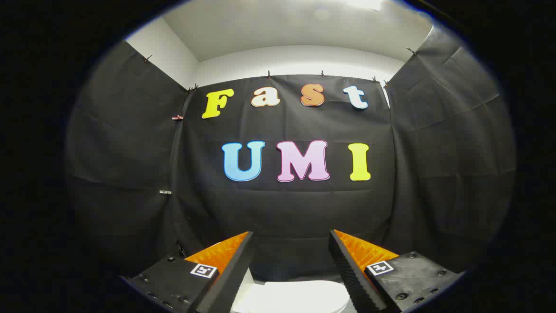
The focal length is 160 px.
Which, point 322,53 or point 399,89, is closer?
point 399,89

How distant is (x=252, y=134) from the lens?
116.2 centimetres

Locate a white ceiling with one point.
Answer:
(288, 31)

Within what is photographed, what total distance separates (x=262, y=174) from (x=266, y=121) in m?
0.485

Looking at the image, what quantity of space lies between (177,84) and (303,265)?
237.2 centimetres

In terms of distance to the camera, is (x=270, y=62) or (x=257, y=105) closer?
(x=257, y=105)

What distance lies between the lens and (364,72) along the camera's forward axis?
4.567 feet

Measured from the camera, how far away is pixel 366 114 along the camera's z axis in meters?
1.166

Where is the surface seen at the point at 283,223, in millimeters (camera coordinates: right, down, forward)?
(31, 489, 914)

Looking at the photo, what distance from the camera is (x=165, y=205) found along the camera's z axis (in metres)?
0.935

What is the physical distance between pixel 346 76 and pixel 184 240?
2.361m

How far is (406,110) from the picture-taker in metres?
0.939

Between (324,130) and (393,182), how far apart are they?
0.707 metres

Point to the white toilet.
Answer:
[293, 301]

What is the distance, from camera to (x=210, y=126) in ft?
4.063

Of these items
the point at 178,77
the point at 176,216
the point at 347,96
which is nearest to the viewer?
the point at 176,216

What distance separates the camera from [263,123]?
1199 mm

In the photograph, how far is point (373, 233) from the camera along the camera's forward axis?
839 millimetres

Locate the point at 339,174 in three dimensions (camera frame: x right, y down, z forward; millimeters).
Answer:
(410, 138, 986)
